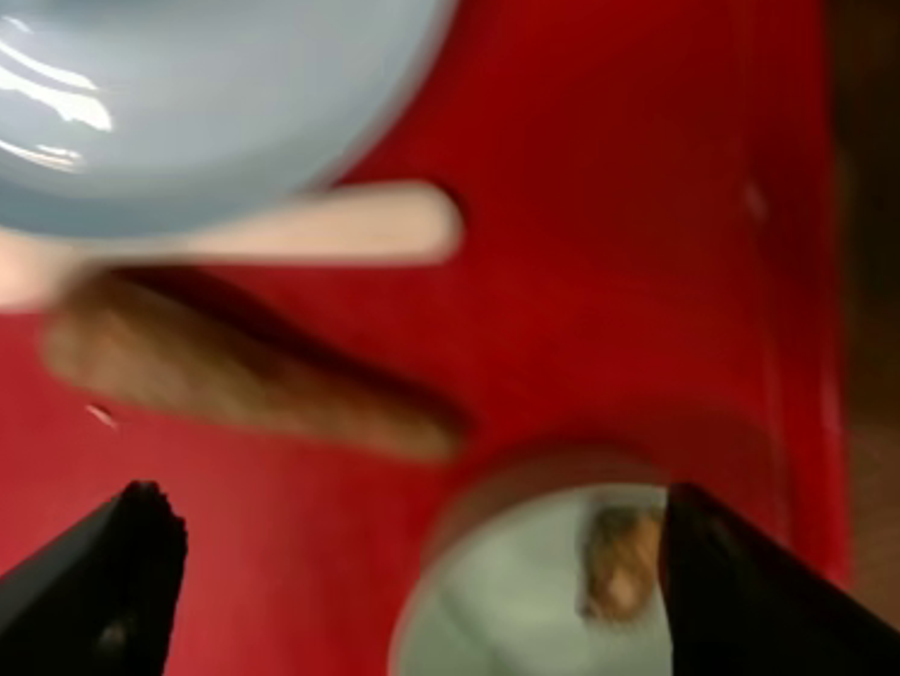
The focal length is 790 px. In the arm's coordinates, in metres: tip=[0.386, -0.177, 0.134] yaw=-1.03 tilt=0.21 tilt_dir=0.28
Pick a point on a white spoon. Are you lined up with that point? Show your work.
White spoon: at (367, 225)
Spot straight below the gripper: (392, 241)
Gap right in the picture: about -0.008 m
Gap up in the picture: about 0.005 m
Picture right, in the arm's axes = (cos(yaw), sin(yaw)) = (cos(-1.03), sin(-1.03)) = (0.515, -0.857)
Picture up, in the arm's axes = (-sin(yaw), cos(yaw)) = (0.857, 0.515)
Move = gap right * picture right + gap up * picture up = -0.008 * (0.515, -0.857) + 0.005 * (0.857, 0.515) = (0.000, 0.009) m
Goal = tip + move = (0.386, -0.177) + (0.000, 0.009) = (0.386, -0.168) m
Distance to move = sqrt(0.000^2 + 0.009^2) = 0.009 m
Lined up (within 0.02 m)? 0.009 < 0.02, so yes
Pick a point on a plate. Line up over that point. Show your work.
Plate: at (143, 107)
Spot straight below the gripper: (392, 241)
Gap right in the picture: about -0.069 m
Gap up in the picture: about 0.039 m
Picture right, in the arm's axes = (cos(yaw), sin(yaw)) = (cos(-1.03), sin(-1.03)) = (0.515, -0.857)
Picture up, in the arm's axes = (-sin(yaw), cos(yaw)) = (0.857, 0.515)
Move = gap right * picture right + gap up * picture up = -0.069 * (0.515, -0.857) + 0.039 * (0.857, 0.515) = (-0.002, 0.079) m
Goal = tip + move = (0.386, -0.177) + (-0.002, 0.079) = (0.384, -0.098) m
Distance to move = sqrt((-0.002)^2 + 0.079^2) = 0.079 m
Lined up to begin with (within 0.02 m)? 0.079 >= 0.02, so no
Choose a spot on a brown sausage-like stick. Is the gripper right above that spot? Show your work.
Brown sausage-like stick: at (138, 348)
Spot straight below the gripper: (392, 241)
Gap right in the picture: about -0.068 m
Gap up in the picture: about -0.023 m
Picture right, in the arm's axes = (cos(yaw), sin(yaw)) = (cos(-1.03), sin(-1.03)) = (0.515, -0.857)
Picture up, in the arm's axes = (-sin(yaw), cos(yaw)) = (0.857, 0.515)
Move = gap right * picture right + gap up * picture up = -0.068 * (0.515, -0.857) + (-0.023) * (0.857, 0.515) = (-0.055, 0.046) m
Goal = tip + move = (0.386, -0.177) + (-0.055, 0.046) = (0.331, -0.131) m
Distance to move = sqrt((-0.055)^2 + 0.046^2) = 0.072 m
Lined up (within 0.02 m)? 0.072 >= 0.02, so no
